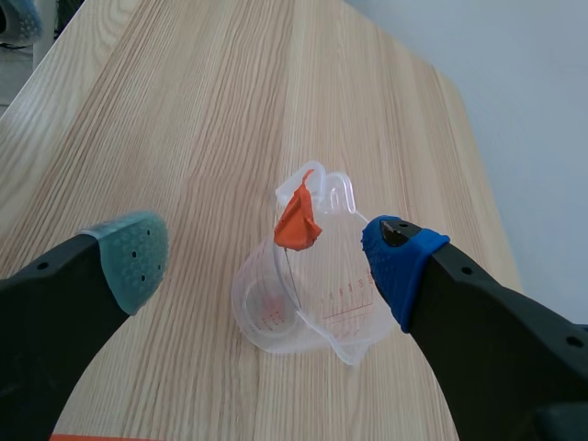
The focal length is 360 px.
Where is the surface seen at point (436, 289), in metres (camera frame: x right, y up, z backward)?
(0.036, -0.019, -0.094)

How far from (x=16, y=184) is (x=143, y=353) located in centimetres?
13.1

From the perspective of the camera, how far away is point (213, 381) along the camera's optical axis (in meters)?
0.230

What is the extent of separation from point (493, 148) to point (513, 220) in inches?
7.93

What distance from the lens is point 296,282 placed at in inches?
11.78

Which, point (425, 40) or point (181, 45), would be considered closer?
point (181, 45)

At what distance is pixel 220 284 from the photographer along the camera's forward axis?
0.864 ft

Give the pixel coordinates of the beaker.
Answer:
[308,311]

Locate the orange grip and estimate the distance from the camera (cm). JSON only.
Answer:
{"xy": [297, 222], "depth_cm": 11.5}

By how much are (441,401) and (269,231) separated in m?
0.222

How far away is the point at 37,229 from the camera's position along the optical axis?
8.45 inches

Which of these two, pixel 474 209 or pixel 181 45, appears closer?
pixel 181 45

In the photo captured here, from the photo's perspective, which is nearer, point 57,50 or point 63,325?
point 63,325

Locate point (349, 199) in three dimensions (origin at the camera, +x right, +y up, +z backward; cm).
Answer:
(3.5, 1.3, -24.9)

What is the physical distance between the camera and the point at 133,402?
0.662 ft

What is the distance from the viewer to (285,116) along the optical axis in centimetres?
39.1

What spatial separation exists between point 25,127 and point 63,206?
0.206 feet

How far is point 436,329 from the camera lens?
9.4 centimetres

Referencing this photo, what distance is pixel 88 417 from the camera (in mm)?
188
